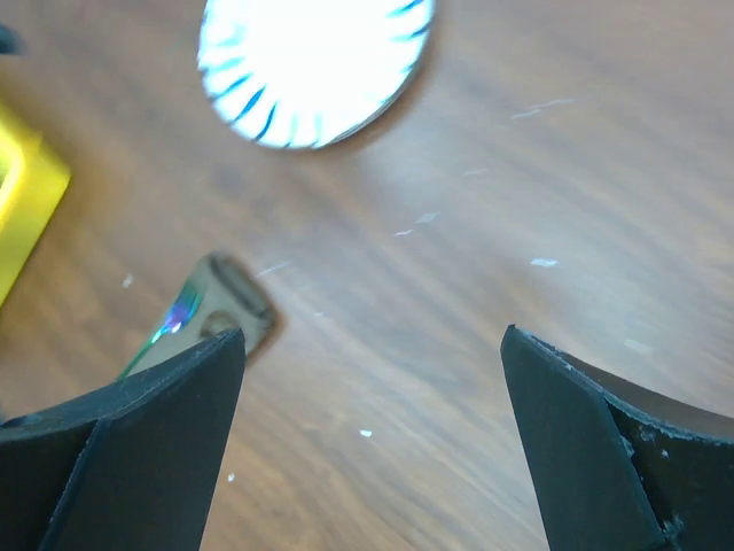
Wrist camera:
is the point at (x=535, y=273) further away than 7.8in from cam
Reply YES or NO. YES.
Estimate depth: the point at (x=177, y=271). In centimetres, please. Around 42.6cm.
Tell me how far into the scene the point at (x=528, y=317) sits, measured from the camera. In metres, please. I'd estimate 0.336m.
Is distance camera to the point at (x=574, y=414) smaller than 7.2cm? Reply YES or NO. NO.
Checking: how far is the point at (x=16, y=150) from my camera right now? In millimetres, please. The depth is 404mm.
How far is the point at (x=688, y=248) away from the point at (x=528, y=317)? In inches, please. About 4.6in, straight-line.
